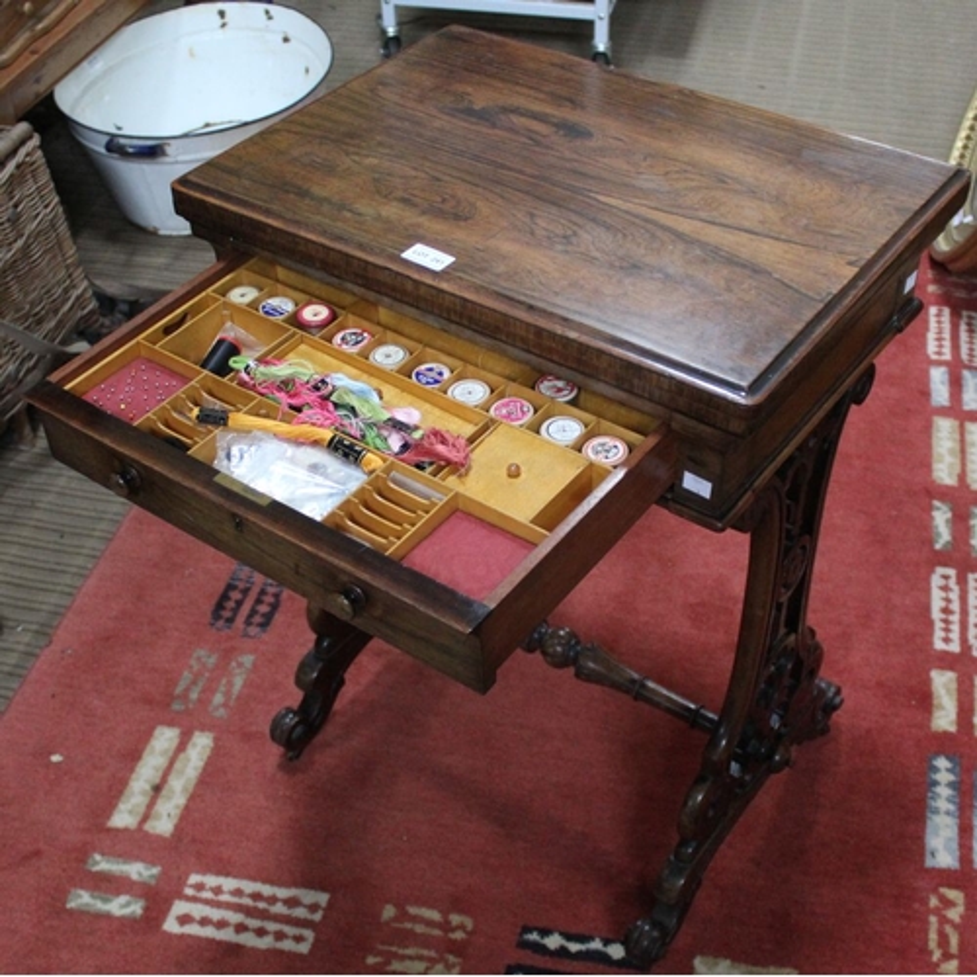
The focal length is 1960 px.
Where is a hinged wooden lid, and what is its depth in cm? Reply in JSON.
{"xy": [581, 215], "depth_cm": 147.2}
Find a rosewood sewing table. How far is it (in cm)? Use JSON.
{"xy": [587, 294], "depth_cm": 139.8}
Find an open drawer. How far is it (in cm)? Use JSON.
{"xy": [387, 505], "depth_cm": 135.7}
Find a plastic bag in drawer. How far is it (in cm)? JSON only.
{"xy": [288, 469], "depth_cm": 138.2}
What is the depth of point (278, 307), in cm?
151.6
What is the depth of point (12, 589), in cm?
208.0
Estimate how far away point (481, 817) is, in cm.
182.5
